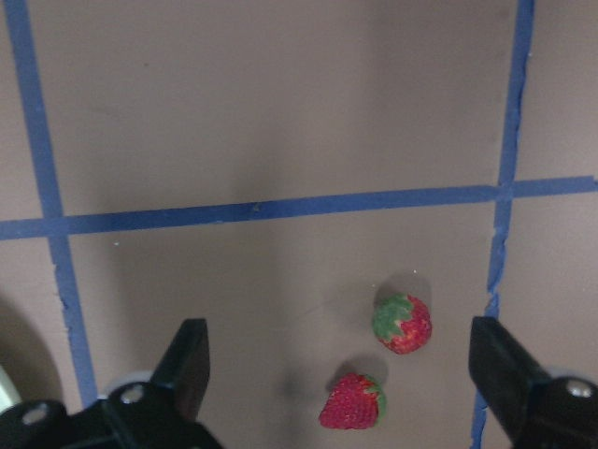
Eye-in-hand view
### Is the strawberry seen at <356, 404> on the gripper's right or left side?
Right

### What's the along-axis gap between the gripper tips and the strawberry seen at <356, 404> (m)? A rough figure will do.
0.07 m

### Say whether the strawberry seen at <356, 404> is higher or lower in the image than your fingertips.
Lower

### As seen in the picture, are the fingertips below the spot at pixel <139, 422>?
No

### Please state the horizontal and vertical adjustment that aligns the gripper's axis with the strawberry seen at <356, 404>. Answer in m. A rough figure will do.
0.01 m to the right; 0.08 m down

